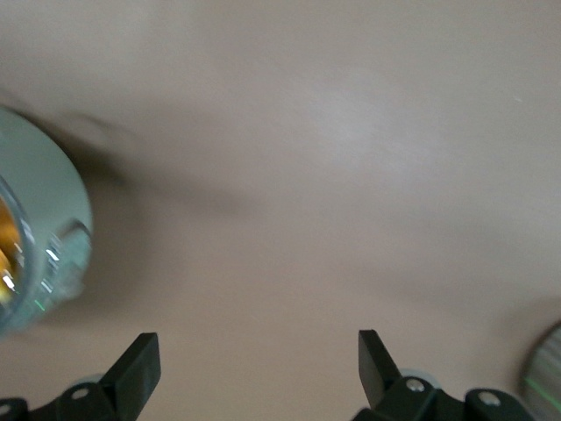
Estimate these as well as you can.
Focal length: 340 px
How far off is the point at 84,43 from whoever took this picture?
37.5 centimeters.

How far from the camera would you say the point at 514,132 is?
45.6 centimeters.

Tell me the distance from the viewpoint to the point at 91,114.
39.6 centimeters.

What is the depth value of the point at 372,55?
41.0 centimeters.

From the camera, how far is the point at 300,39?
39.7 centimeters.

